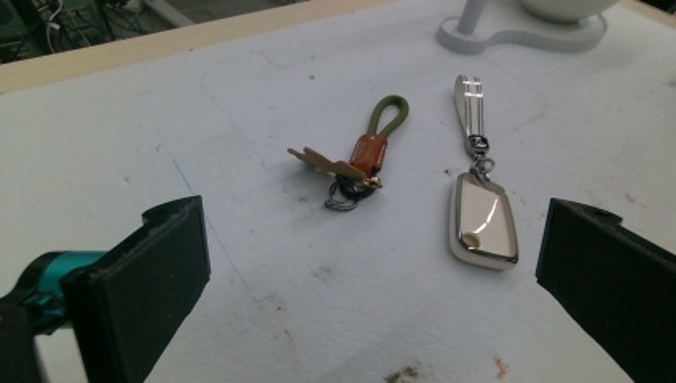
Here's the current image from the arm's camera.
[request] Camera-to-key fob range, in inches? No need to be exact.
[reply] 8 inches
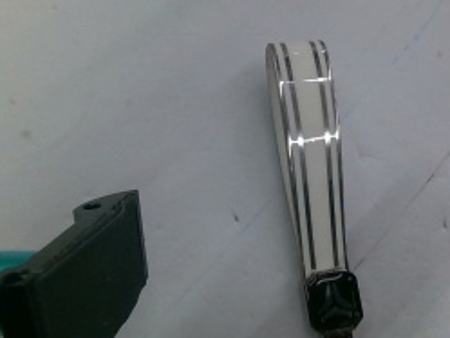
[request] Camera-to-white strip range, in inches? No need to be exact.
[reply] 5 inches
